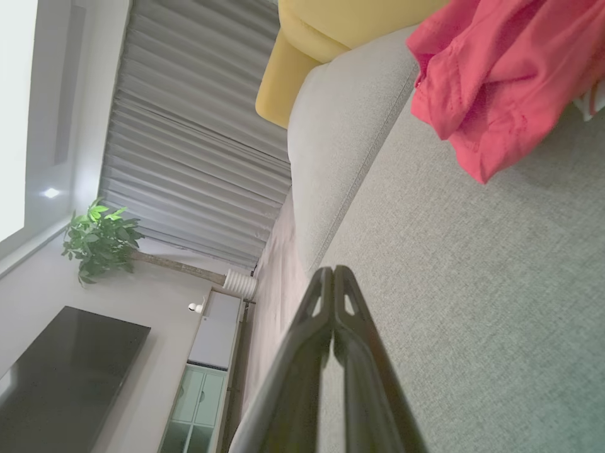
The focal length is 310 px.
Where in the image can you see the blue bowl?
This photo doesn't show any blue bowl.

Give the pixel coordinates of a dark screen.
(x=52, y=371)

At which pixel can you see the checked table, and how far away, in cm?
This photo doesn't show any checked table.

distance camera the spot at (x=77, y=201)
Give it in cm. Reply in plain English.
The camera depth at the spot at (x=77, y=201) is 375cm.

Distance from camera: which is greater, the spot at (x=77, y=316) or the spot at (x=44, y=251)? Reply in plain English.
Between the spot at (x=77, y=316) and the spot at (x=44, y=251), the object deeper in the scene is the spot at (x=44, y=251).

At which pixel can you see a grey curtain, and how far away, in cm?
(x=196, y=145), 375cm

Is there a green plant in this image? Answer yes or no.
yes

